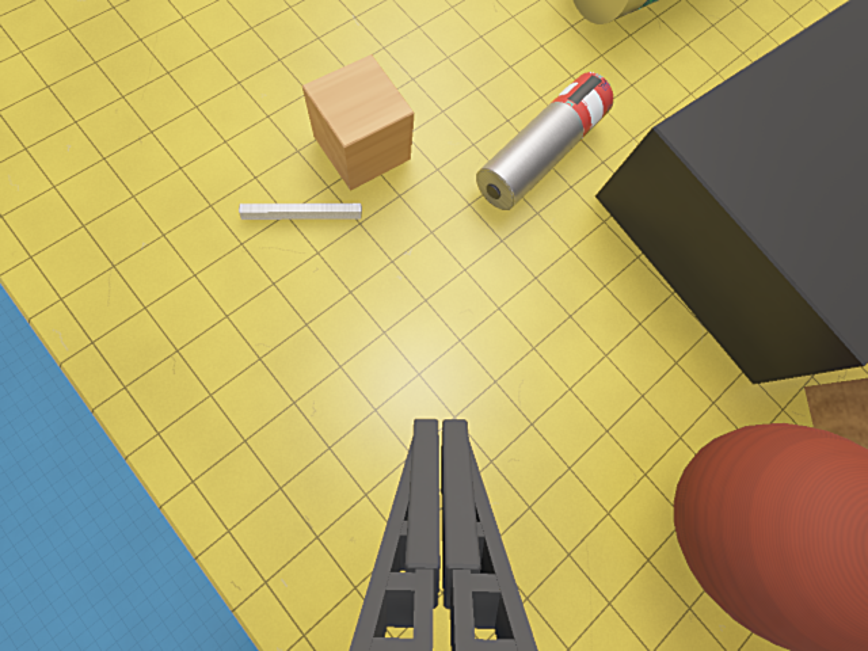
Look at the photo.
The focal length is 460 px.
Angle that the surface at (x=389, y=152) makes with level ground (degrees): 90 deg
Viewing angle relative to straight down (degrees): 16 deg
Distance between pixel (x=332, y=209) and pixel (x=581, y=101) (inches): 4 inches
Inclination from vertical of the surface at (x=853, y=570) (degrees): 67 deg
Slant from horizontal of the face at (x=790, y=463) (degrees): 50 deg
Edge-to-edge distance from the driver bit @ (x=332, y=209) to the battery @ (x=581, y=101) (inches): 2 inches
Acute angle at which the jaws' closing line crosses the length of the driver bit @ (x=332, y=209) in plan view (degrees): 5 deg
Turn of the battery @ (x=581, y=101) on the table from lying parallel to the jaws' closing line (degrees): 48 deg
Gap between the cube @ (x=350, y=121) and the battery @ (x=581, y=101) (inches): 1 inch
